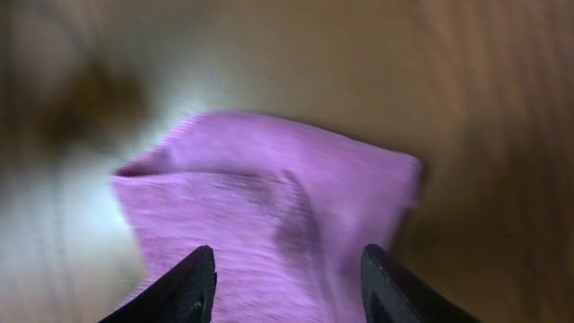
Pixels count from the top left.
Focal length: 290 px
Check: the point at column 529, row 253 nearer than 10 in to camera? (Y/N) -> Y
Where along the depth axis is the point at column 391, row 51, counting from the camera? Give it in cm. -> 16.4 cm.
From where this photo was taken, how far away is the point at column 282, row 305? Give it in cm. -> That's 17.4 cm.
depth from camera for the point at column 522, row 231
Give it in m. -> 0.163 m.
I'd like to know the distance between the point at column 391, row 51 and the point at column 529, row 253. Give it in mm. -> About 139 mm.
